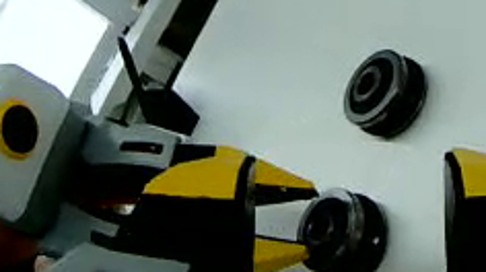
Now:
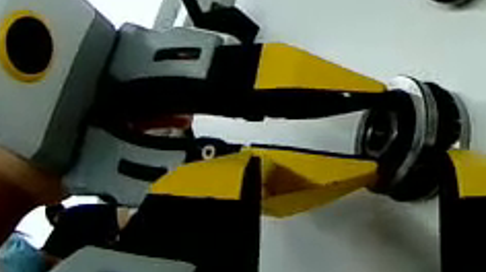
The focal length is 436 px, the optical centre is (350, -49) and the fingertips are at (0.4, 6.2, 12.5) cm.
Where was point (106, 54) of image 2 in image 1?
[77, 140]
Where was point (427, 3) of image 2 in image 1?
[362, 134]
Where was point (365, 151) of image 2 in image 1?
[306, 239]
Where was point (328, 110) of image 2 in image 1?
[271, 200]
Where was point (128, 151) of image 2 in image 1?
[98, 225]
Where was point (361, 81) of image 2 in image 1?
[295, 180]
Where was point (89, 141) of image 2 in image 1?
[63, 212]
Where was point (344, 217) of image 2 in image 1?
out of view
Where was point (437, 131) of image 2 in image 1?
[363, 228]
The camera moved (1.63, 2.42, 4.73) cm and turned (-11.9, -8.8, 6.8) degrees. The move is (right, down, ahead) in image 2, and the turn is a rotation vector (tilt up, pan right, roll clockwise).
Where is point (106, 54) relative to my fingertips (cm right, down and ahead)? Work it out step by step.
Same point in image 1: (77, 140)
Lens distortion: too large to triangulate
Depth ≈ 15.4 cm
Right of the camera ≈ -9.9 cm
Down from the camera ≈ 4.2 cm
From the fingertips = (right, down, depth) - fingertips = (-9.9, 4.2, 15.4) - (0.4, 6.2, 12.5) = (-10.3, -2.0, 2.9) cm
If I closed now, would that point be between the fingertips? no
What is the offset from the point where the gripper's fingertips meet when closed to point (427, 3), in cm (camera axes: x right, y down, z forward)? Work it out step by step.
Same point in image 1: (362, 134)
Lens distortion: too large to triangulate
Depth ≈ 18.3 cm
Right of the camera = (x - centre x) × depth / focal length = (427 - 350) × 18.3 / 436 = 3.2 cm
Down from the camera = (y - centre y) × depth / focal length = (3 - (-49)) × 18.3 / 436 = 2.2 cm
From the fingertips = (right, down, depth) - fingertips = (3.2, 2.2, 18.3) - (0.4, 6.2, 12.5) = (2.8, -4.0, 5.8) cm
If I closed now, would that point be between the fingertips? no
